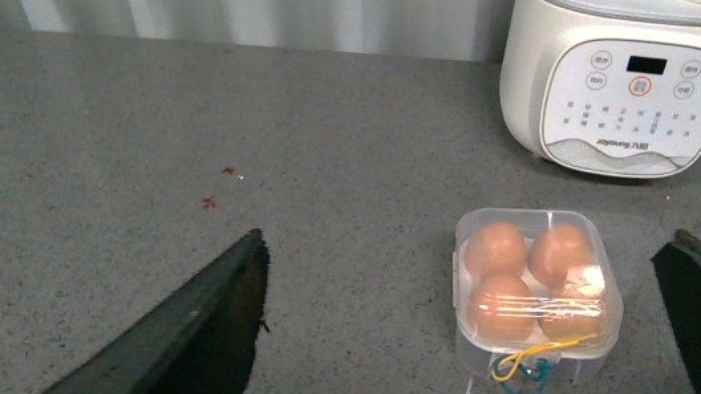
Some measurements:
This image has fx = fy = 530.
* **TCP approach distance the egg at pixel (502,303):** 14.2 centimetres
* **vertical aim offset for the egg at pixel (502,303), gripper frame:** down by 16.9 centimetres
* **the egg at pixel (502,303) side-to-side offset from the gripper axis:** right by 4.3 centimetres
